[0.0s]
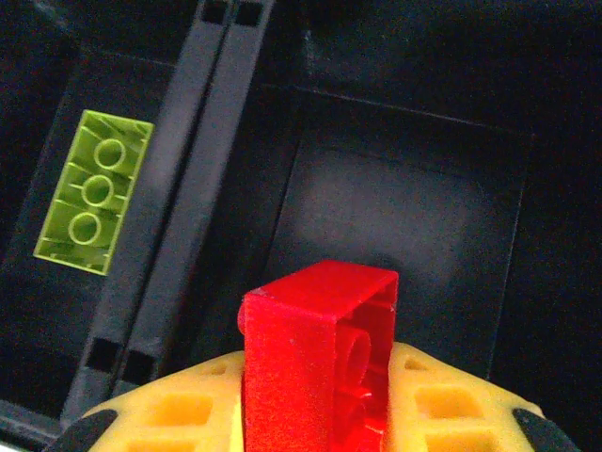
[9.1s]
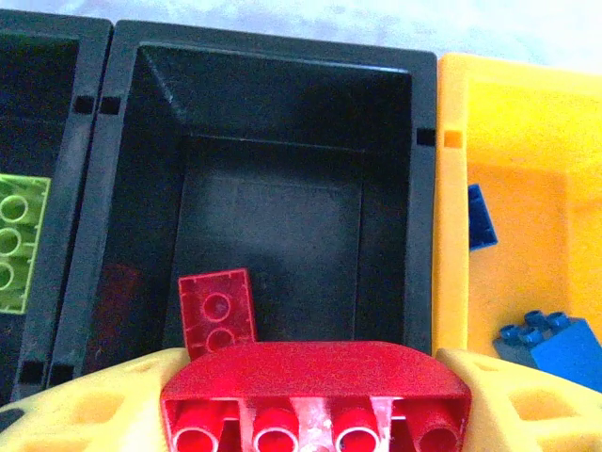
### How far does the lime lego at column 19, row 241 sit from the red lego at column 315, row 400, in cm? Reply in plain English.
Somewhere around 17.1 cm.

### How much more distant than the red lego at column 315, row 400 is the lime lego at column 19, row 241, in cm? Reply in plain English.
The lime lego at column 19, row 241 is 10.4 cm farther back.

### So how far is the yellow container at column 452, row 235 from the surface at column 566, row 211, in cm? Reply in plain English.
I get 13.3 cm.

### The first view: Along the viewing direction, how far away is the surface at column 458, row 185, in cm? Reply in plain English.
Estimated at 15.7 cm.

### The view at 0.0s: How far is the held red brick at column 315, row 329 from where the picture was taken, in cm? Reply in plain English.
The depth is 6.7 cm.

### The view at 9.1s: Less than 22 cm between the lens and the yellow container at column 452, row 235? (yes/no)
yes

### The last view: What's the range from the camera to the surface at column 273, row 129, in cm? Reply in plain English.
Estimated at 18.8 cm.

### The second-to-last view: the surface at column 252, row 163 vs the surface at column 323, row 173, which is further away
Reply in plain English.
My answer is the surface at column 323, row 173.

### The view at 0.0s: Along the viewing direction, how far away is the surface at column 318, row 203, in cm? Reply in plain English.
About 16.3 cm from the camera.

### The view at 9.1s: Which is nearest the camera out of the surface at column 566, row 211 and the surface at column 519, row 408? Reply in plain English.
Should be the surface at column 519, row 408.

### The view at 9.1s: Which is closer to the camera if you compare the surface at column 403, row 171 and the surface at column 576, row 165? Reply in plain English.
The surface at column 403, row 171 is nearer.

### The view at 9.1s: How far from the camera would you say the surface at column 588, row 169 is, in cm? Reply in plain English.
Around 20.1 cm.

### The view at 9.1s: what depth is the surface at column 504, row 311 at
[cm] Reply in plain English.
19.9 cm or so.

